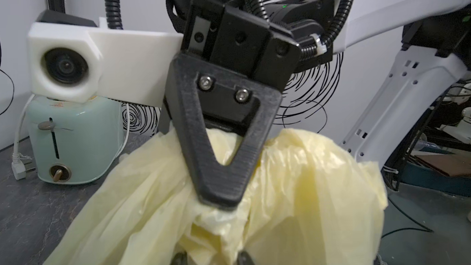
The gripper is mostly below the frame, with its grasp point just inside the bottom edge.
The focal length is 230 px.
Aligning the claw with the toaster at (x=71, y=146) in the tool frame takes 26.6 cm left and 12.8 cm down.
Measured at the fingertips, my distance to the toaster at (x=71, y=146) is 43.0 cm.
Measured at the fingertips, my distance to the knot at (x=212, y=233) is 2.1 cm.
